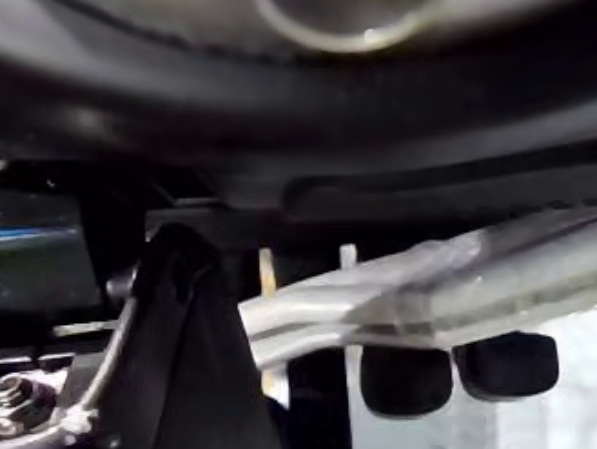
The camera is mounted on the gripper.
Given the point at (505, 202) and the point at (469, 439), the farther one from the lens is the point at (469, 439).
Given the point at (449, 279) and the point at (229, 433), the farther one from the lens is the point at (449, 279).
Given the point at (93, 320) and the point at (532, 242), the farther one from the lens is the point at (532, 242).
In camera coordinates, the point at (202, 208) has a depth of 7.5 cm.
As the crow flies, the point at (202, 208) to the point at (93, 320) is 2.3 cm.
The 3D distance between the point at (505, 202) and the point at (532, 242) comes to 1.8 cm.
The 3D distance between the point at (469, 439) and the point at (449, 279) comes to 26.4 cm.
